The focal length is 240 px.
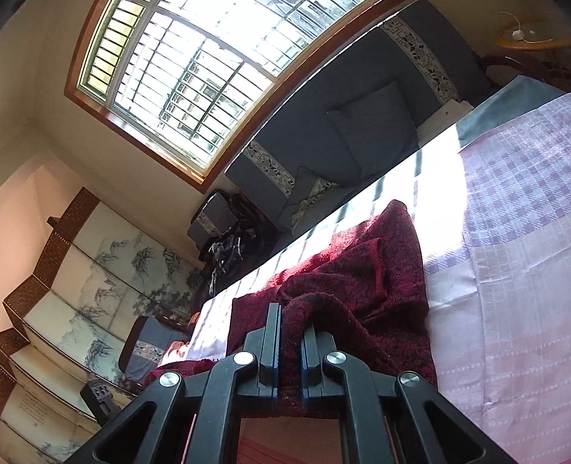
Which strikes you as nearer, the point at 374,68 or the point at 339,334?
the point at 339,334

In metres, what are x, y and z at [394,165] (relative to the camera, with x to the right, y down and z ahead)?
(0.477, -0.300, 0.978)

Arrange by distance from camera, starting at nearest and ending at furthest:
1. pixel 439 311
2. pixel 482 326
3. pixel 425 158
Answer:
pixel 482 326 < pixel 439 311 < pixel 425 158

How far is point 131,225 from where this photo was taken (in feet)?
6.38

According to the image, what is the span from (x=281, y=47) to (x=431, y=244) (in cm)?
145.5

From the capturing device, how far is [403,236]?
284mm

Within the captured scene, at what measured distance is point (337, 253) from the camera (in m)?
0.41

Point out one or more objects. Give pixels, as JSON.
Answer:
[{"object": "folding screen", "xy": [66, 296]}]

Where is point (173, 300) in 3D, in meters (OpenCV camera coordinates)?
(-1.029, 0.615, 2.004)

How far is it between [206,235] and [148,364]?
1093 mm

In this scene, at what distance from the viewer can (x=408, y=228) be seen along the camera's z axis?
282 mm

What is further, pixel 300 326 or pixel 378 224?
pixel 378 224

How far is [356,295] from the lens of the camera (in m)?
0.29

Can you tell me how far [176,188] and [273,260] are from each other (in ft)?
4.90

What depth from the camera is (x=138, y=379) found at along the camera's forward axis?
1.25 meters

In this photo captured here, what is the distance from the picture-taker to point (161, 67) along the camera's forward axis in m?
1.34

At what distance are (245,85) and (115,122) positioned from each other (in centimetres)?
110.5

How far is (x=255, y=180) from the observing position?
1451 mm
